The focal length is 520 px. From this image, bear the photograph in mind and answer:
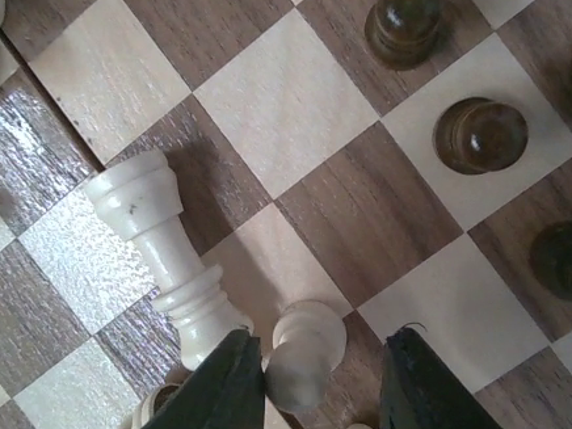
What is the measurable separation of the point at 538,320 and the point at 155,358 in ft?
0.29

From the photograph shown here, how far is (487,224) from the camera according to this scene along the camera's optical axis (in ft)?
0.35

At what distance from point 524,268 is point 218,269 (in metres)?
0.07

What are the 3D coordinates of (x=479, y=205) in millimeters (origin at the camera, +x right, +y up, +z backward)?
(41, 2, -108)

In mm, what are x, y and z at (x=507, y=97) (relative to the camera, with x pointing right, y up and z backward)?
(46, 24, -103)

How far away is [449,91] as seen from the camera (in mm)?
105

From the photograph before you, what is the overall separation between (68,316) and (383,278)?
7.8 cm

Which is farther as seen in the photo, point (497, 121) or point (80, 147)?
point (80, 147)

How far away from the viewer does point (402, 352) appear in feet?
0.26

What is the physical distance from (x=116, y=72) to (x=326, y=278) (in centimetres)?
6.7

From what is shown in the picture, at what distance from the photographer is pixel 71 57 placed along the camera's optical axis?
0.393 ft

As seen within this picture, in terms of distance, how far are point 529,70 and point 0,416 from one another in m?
0.15

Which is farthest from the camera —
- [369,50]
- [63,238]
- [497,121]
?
[63,238]

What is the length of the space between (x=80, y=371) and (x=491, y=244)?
104 mm

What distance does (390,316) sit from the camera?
4.55 inches

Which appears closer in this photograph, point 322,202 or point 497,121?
point 497,121

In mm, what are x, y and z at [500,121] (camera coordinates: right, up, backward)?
(34, 15, -80)

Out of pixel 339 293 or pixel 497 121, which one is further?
pixel 339 293

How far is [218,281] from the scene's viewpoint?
0.400ft

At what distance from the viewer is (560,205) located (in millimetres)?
105

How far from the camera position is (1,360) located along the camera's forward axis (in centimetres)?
13.8

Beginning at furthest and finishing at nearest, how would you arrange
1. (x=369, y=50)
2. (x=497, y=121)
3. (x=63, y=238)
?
(x=63, y=238), (x=369, y=50), (x=497, y=121)

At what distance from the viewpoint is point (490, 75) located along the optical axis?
0.338 ft
